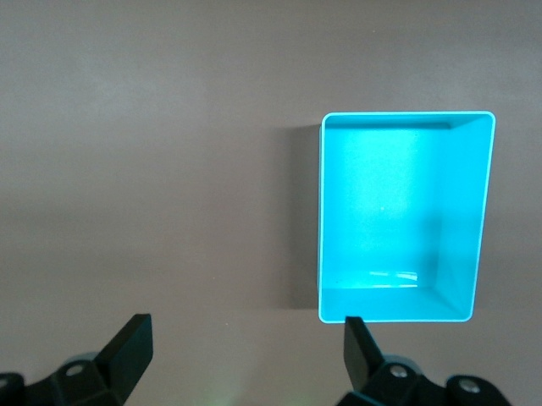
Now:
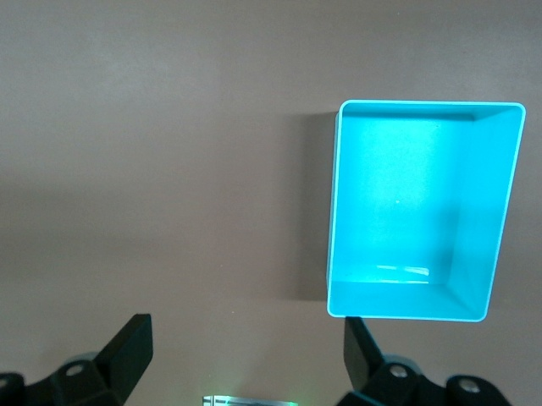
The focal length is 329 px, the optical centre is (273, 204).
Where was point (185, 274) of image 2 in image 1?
[177, 288]
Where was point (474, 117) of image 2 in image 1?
[450, 125]
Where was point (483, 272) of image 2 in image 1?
[467, 273]
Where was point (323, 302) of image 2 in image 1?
[315, 310]
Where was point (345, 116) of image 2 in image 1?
[327, 128]
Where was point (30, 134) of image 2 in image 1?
[20, 154]
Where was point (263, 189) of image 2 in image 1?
[252, 201]
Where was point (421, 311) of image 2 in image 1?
[409, 314]
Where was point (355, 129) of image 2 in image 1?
[338, 140]
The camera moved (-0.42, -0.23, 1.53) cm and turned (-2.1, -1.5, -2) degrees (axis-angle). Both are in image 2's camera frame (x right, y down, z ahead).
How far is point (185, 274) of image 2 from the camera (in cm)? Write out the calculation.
Same point in image 1: (177, 288)
Lens distortion: small
With the camera's turn undone = (177, 288) rotated by (2.1, 1.5, 2) degrees = (184, 272)
Shift in y = 272 − 274 = -2 px, too small to triangulate
Depth by eye ≈ 60.8 cm
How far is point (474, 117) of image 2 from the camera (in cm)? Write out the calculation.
Same point in image 1: (450, 125)
Lens distortion: small
With the camera's turn undone = (450, 125) rotated by (2.1, 1.5, 2) degrees = (466, 117)
Shift in x = 466 − 474 = -8 px, too small to triangulate
Depth by eye ≈ 51.0 cm
